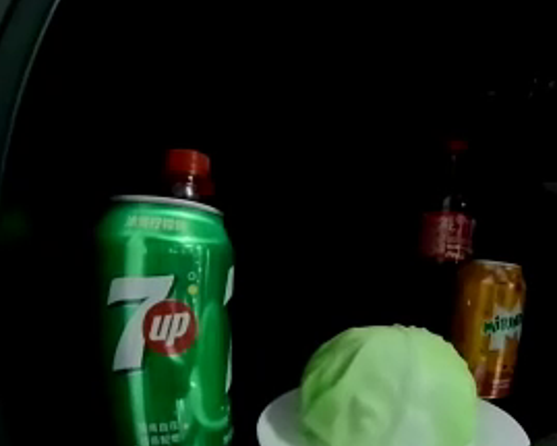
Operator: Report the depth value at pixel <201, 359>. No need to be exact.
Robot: Approx. 129 mm.
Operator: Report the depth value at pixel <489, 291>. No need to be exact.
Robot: Approx. 186 mm.
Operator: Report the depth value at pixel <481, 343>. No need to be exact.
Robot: Approx. 181 mm.
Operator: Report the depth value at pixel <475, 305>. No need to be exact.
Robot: Approx. 189 mm.
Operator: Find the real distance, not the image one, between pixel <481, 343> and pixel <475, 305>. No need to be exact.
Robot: Approx. 29 mm.
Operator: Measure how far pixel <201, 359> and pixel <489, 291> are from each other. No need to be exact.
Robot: Approx. 192 mm.
